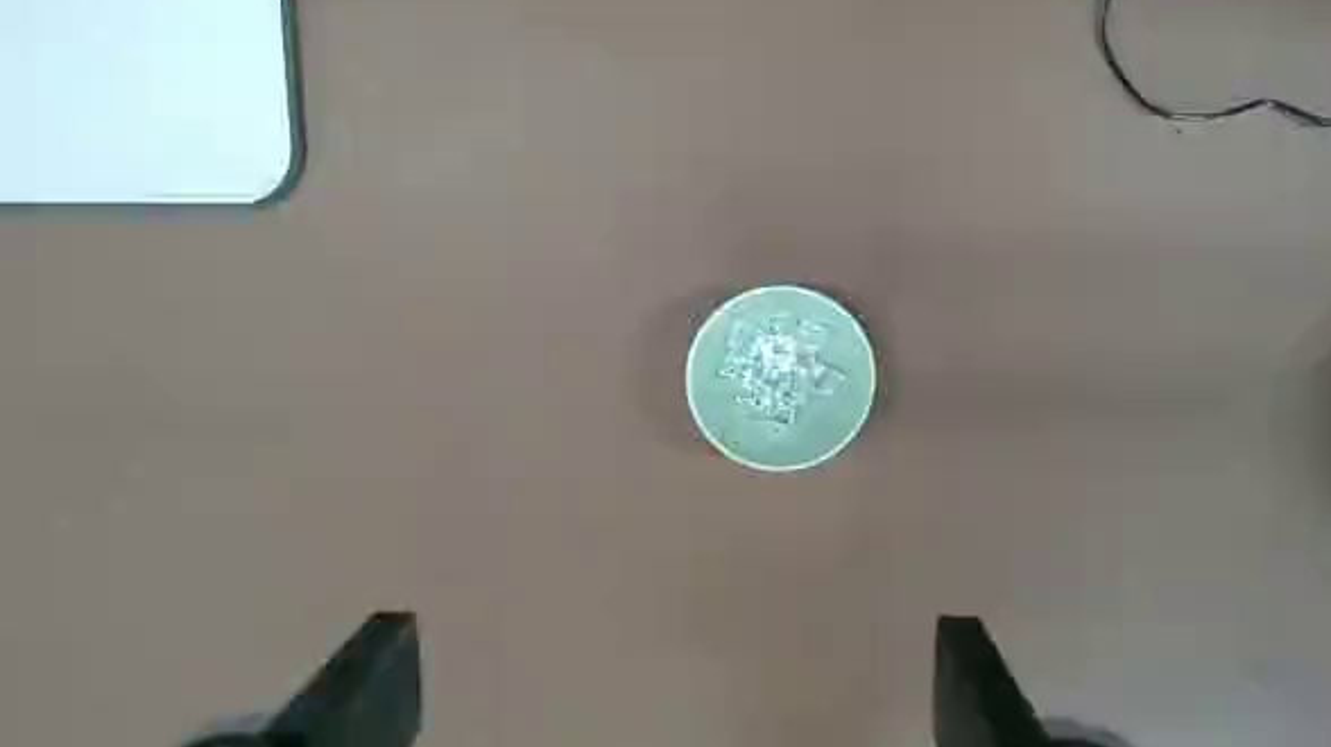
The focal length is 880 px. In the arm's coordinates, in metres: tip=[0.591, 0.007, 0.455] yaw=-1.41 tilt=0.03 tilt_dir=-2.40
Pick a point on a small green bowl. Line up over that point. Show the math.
Small green bowl: pixel (782, 361)
Where the gripper would land: (717, 325)
Offset right in the picture ~ 0.042 m
Offset up in the picture ~ -0.022 m
Picture right, in the arm's axes = (cos(yaw), sin(yaw)) = (cos(-1.41), sin(-1.41)) = (0.160, -0.987)
Picture up, in the arm's axes = (-sin(yaw), cos(yaw)) = (0.987, 0.160)
Move = offset right * picture right + offset up * picture up = 0.042 * (0.160, -0.987) + (-0.022) * (0.987, 0.160) = (-0.015, -0.045) m
New position = tip + move = (0.591, 0.007) + (-0.015, -0.045) = (0.576, -0.038) m
Distance to move = sqrt((-0.015)**2 + (-0.045)**2) = 0.047 m
Already lined up (within 0.02 m)? 0.047 >= 0.02, so no
